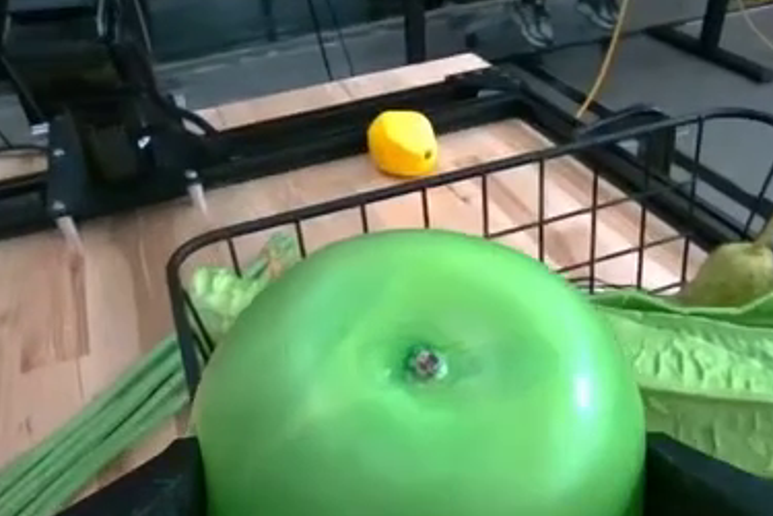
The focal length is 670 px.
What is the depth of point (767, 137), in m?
2.223
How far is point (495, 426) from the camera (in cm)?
8.6
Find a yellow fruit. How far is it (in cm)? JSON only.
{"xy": [402, 141], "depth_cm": 52.6}
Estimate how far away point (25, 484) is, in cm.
32.9
